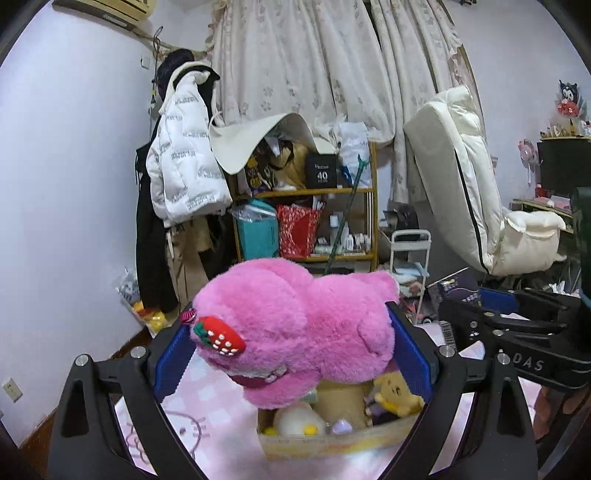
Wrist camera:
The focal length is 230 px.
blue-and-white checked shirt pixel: Not in this picture.
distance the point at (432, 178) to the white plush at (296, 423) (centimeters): 108.6
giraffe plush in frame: No.
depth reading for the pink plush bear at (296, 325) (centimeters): 8.6
